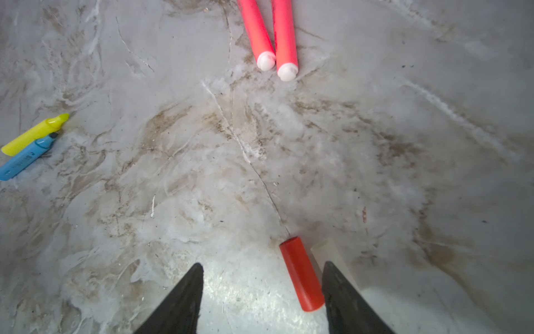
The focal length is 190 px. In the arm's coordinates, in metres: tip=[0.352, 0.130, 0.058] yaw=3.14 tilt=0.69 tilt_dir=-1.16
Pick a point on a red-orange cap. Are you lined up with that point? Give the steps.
Red-orange cap: at (301, 273)
Spot straight below the gripper: (279, 255)
Error right in the image ≈ 0.015 m
Error up in the image ≈ -0.008 m
Image right, in the arm's axes = (cos(yaw), sin(yaw)) = (cos(3.14), sin(3.14)) = (-1.000, 0.002)
Image up, in the arm's axes = (-sin(yaw), cos(yaw)) = (-0.002, -1.000)
Move = error right · image right + error up · image up = 0.015 · (-1.000, 0.002) + (-0.008) · (-0.002, -1.000) = (-0.015, 0.008) m
Target = tip + move = (0.352, 0.130) + (-0.015, 0.008) = (0.337, 0.138) m
Distance to move = √((-0.015)² + 0.008²) = 0.017 m
Lined up (within 0.02 m)? 0.017 < 0.02, so yes
